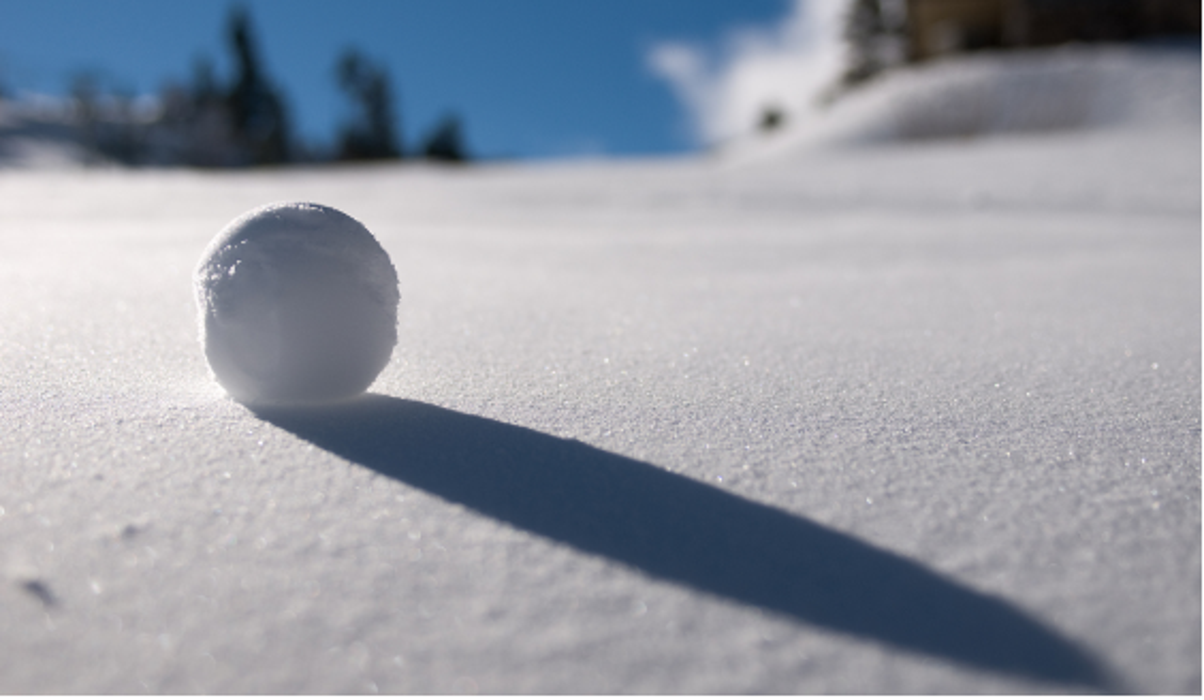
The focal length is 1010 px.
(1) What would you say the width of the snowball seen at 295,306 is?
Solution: 8.7 centimeters
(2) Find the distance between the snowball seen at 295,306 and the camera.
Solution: 40.7 centimeters
